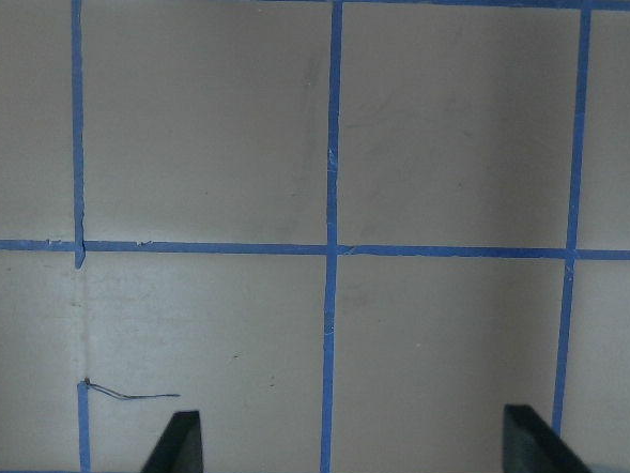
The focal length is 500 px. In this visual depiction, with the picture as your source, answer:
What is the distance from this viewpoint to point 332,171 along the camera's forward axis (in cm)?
48.3

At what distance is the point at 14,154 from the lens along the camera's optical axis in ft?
1.556

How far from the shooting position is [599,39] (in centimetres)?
47.6

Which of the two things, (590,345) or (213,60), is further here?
(590,345)

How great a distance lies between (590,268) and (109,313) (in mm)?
482

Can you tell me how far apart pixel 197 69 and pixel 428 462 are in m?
0.457

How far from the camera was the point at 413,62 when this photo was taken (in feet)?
1.556

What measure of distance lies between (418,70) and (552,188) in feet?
0.575

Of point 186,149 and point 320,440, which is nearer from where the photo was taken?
point 186,149

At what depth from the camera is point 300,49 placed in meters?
0.471

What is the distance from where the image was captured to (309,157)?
0.481m

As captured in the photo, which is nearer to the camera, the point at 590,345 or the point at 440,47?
the point at 440,47

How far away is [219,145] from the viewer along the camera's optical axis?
47.8 cm

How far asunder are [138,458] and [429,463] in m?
0.300

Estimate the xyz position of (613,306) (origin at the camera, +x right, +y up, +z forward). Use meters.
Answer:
(0.302, -0.071, 0.503)

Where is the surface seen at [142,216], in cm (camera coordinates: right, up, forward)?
(-16.7, 1.9, 48.3)

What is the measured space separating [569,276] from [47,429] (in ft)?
1.804

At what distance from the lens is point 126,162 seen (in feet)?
1.567

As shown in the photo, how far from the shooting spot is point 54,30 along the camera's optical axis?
46.3 cm

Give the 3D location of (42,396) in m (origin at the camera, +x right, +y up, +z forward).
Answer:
(-0.275, -0.162, 0.498)

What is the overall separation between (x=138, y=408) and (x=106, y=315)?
0.101 metres
